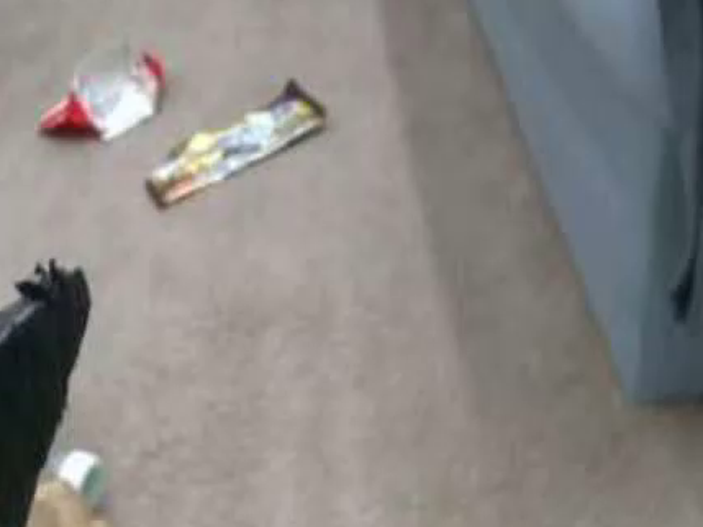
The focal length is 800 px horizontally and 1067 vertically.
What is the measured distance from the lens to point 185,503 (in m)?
0.577

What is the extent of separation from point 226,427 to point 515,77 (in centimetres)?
42.8

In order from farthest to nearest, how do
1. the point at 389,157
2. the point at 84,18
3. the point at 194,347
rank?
the point at 84,18, the point at 389,157, the point at 194,347

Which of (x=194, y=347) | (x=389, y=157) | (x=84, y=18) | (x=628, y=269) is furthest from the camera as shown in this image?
(x=84, y=18)

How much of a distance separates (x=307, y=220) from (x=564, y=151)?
10.26 inches

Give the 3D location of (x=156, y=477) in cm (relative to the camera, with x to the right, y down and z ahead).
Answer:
(-14.7, 12.2, 59.6)

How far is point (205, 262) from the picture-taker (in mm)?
773

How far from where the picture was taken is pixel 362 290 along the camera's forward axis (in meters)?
0.723

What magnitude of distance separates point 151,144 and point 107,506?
43.9cm

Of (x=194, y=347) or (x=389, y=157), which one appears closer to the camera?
(x=194, y=347)

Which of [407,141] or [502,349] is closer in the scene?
[502,349]

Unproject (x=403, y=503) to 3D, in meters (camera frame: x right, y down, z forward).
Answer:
(0.037, 0.127, 0.558)

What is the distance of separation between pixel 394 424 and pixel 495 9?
447 mm

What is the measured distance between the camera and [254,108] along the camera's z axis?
981mm

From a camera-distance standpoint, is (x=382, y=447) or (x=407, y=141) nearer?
(x=382, y=447)

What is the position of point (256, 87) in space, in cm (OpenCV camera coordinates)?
(-12.1, -16.7, 101.5)

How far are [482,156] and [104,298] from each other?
404mm

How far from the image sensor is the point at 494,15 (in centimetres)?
92.6

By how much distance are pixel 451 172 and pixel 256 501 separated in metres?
0.379

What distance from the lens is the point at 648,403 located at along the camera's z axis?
1.944 feet

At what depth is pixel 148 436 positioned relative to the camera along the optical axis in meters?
0.626

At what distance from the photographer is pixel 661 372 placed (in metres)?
0.570

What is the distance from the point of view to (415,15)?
3.679 feet
